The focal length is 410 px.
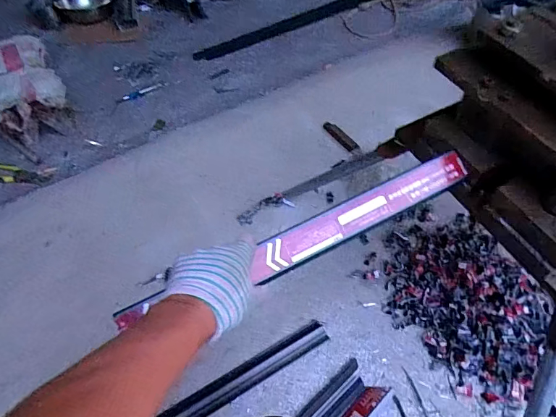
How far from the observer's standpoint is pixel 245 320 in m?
0.81

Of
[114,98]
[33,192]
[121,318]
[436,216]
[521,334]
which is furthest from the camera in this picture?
[114,98]

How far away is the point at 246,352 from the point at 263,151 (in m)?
0.52

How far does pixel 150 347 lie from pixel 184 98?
3.645 ft

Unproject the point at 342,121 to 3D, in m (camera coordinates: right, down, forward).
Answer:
(0.175, -0.237, 1.112)

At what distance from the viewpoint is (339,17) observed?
5.178 feet

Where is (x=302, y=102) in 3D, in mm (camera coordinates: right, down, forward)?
(75, -317, 1217)

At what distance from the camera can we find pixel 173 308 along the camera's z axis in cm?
39.9

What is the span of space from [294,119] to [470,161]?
0.67 meters

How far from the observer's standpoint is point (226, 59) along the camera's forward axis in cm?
148.4

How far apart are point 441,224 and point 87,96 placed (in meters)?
1.12

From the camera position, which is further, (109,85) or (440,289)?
(109,85)

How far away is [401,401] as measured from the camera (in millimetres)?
721

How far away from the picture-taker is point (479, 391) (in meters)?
0.72

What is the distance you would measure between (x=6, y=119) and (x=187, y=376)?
2.868 feet

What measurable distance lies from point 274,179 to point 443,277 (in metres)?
0.46

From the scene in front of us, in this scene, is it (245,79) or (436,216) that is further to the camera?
(245,79)

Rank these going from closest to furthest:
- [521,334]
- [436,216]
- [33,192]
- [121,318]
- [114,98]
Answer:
[121,318] → [521,334] → [436,216] → [33,192] → [114,98]

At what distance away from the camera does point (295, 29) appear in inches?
62.49

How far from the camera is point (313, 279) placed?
2.844ft

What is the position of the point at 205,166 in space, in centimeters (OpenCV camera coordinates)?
(-18.8, -11.0, 105.3)

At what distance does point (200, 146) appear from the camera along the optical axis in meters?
1.11

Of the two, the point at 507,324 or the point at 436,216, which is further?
the point at 436,216
